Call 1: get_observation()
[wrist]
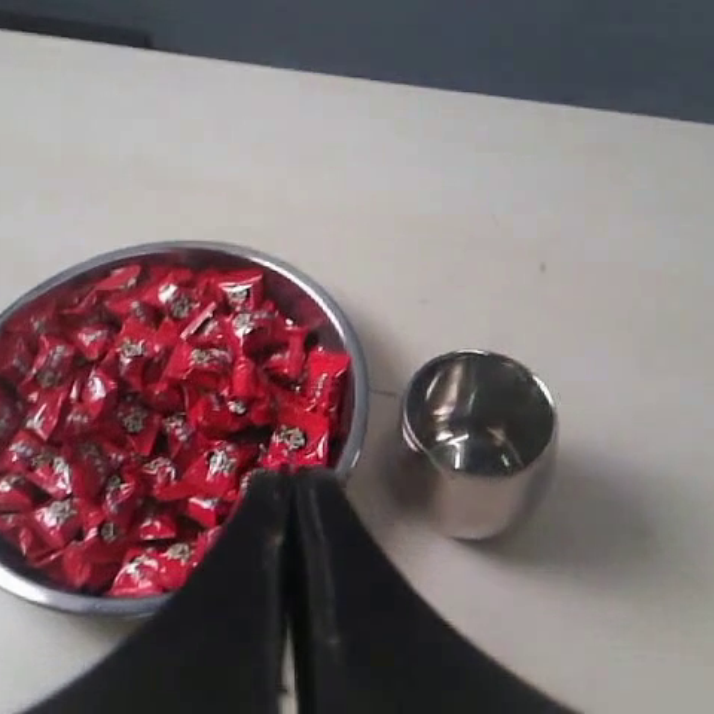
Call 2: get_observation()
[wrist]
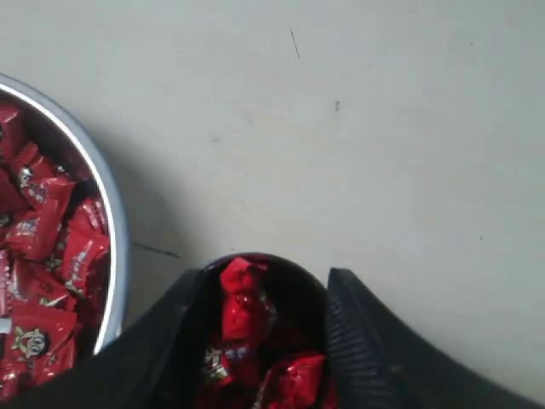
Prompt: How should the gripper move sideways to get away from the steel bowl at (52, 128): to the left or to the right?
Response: Right

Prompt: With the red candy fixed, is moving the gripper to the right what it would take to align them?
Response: No

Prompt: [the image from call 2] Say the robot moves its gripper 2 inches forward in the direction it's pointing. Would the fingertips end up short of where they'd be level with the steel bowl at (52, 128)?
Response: Yes

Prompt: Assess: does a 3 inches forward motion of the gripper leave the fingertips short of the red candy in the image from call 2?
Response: Yes

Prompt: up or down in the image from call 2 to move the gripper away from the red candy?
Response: Down

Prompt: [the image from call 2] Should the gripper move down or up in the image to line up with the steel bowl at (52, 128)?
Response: Up

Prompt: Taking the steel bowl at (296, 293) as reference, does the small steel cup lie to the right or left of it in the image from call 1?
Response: Right

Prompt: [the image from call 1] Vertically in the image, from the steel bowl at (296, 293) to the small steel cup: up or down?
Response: Down

